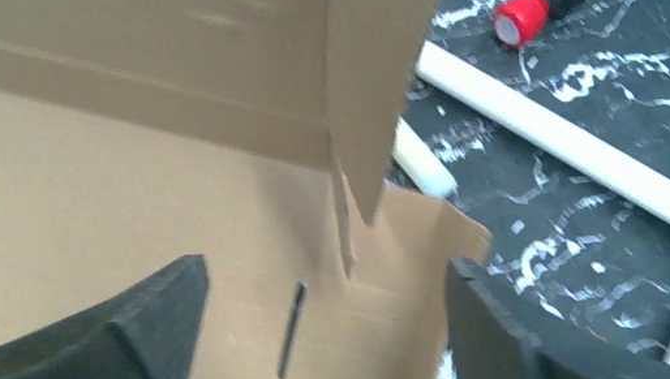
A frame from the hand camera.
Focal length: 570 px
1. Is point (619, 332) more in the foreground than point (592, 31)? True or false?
true
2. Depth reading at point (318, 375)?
31.3 cm
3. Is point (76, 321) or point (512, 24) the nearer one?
point (76, 321)
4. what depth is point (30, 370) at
7.5 cm
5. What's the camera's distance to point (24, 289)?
32.1 cm
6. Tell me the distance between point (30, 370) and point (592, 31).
48.2 cm
